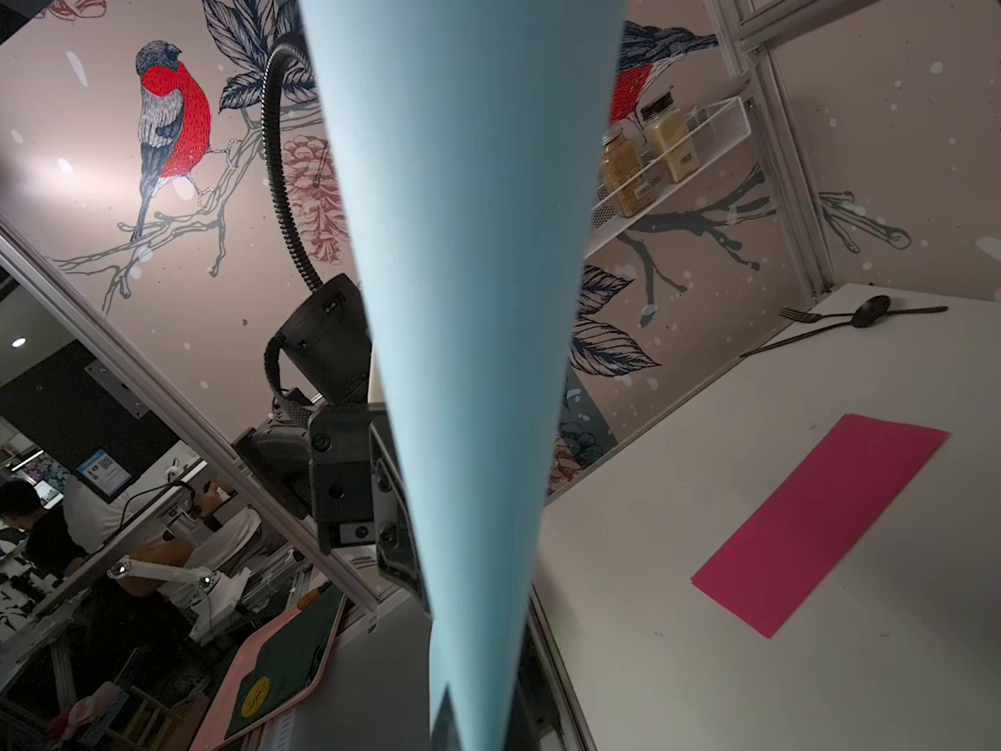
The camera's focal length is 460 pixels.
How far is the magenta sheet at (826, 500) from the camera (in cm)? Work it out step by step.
True size ≈ 29.6 cm
Opposite edges: (729, 610), (896, 422)
Size in the image = √((896 − 729)² + (610 − 422)²) = 251 px
Depth = focal length × true size / size in the image = 460 × 29.6 / 251 = 54.2 cm
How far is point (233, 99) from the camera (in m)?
0.631
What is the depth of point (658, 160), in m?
0.647
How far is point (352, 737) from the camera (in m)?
0.682
